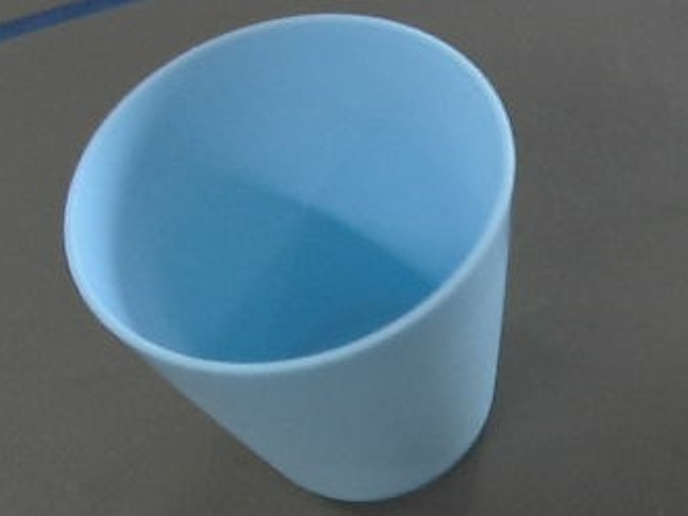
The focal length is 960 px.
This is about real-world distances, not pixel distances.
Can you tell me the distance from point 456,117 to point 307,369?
0.063 meters

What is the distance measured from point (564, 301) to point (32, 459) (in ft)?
0.437

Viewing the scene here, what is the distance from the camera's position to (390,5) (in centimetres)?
31.0

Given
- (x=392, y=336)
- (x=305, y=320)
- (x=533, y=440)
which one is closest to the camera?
(x=392, y=336)

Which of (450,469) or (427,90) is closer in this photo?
(427,90)

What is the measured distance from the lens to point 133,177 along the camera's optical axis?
0.610 feet

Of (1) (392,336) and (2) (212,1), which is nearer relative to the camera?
(1) (392,336)

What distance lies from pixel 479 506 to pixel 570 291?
60 mm

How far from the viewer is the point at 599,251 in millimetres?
238

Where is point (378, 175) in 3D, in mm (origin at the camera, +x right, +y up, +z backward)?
(7, 18, -207)

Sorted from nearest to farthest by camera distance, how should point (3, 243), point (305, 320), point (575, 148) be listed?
point (305, 320), point (575, 148), point (3, 243)

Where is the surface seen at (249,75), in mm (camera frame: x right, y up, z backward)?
(-18, 36, -193)

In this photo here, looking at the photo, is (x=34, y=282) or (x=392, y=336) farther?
(x=34, y=282)

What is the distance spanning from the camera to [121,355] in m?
0.251

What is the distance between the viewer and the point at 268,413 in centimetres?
15.8

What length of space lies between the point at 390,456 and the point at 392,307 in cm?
5.5

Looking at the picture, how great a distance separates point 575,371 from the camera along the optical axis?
0.716ft

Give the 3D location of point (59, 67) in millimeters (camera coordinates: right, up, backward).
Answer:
(-92, 62, -323)

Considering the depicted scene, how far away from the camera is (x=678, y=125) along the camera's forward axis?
257mm

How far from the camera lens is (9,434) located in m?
0.244

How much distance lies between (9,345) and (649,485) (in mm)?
165

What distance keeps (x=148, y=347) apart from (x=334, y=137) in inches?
2.82

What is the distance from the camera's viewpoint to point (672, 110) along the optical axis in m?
0.260
